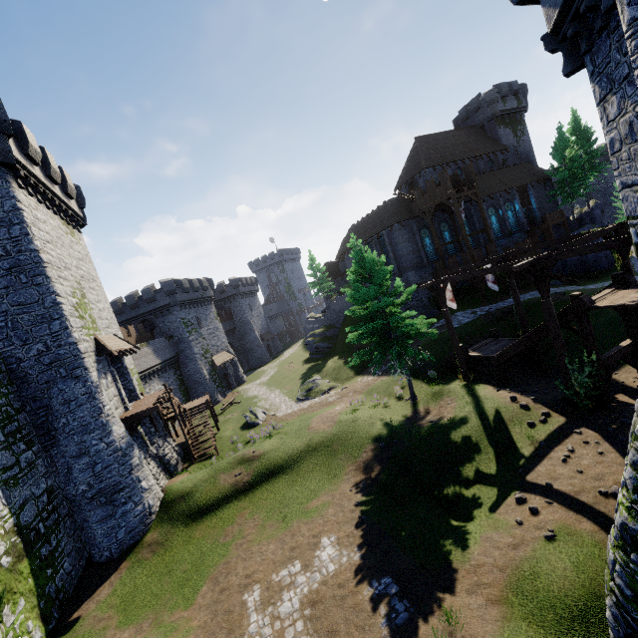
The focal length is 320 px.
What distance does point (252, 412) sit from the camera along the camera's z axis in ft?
98.2

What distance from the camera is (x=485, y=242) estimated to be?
40406 millimetres

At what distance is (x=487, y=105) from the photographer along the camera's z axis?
45.3m

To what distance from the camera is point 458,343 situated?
19297mm

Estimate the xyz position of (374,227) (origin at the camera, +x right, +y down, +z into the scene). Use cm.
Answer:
(699, -1153, 4031)

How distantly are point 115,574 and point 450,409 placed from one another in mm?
17800

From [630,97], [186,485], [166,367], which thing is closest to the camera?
[630,97]

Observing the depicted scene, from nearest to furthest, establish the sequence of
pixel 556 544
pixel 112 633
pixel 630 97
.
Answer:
1. pixel 630 97
2. pixel 556 544
3. pixel 112 633

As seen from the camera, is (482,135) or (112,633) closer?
(112,633)

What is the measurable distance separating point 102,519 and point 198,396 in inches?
999

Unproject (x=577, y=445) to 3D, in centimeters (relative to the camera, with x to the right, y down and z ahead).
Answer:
(952, 464, 1174)

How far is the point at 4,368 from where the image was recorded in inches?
595

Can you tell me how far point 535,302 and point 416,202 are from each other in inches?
610

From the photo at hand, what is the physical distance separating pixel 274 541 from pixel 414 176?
44.0m

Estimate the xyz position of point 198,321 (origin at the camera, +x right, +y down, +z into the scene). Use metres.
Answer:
(-16.65, 0.35, 44.22)

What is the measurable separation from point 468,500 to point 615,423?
21.3ft

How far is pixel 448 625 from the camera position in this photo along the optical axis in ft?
24.9

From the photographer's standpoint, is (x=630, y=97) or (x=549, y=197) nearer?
(x=630, y=97)

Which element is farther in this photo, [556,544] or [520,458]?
[520,458]

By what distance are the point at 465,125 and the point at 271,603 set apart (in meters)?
60.9

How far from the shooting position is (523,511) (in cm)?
995

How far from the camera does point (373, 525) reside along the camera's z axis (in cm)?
1220

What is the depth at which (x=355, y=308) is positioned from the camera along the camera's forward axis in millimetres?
20953
